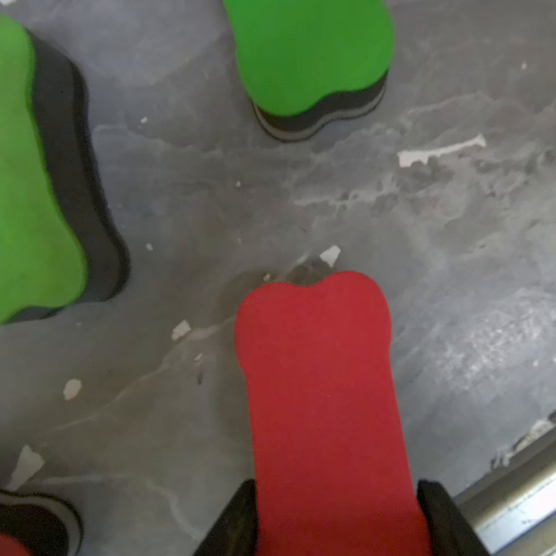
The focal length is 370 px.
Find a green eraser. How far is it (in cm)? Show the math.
Position in the image: (311, 18)
Edge pixels: (237, 58), (389, 17)
Size in the image = sqrt((389 - 237)^2 + (58 - 17)^2) = 157 px
Real size ≈ 3.9 cm
Depth = focal length * real size / size in the image = 370 * 3.9 / 157 = 9.2 cm
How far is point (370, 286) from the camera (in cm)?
10.3
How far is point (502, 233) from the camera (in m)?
0.113
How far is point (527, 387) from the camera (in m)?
0.114
